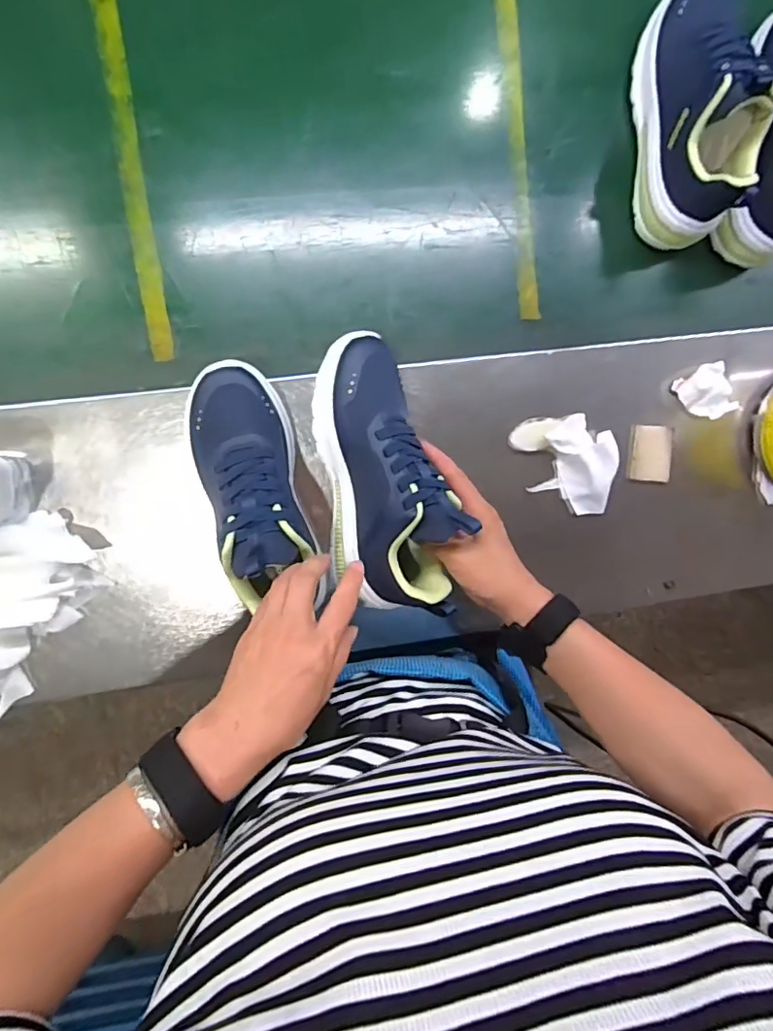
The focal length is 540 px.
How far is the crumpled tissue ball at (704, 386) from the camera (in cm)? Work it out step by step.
Edge pixels: (669, 392), (725, 366)
Real size ≈ 6.1 cm
Size in pixels = √((725 - 669)² + (392 - 366)²) = 62 px
Distance from the camera = focal length × real size / size in pixels = 540 × 6.1 / 62 = 53.1 cm
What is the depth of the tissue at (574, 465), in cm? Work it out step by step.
Edge pixels: (606, 430), (579, 516)
Real size ≈ 8.8 cm
Size in pixels = √((606 - 579)² + (516 - 430)²) = 90 px
Distance from the camera = focal length × real size / size in pixels = 540 × 8.8 / 90 = 52.8 cm
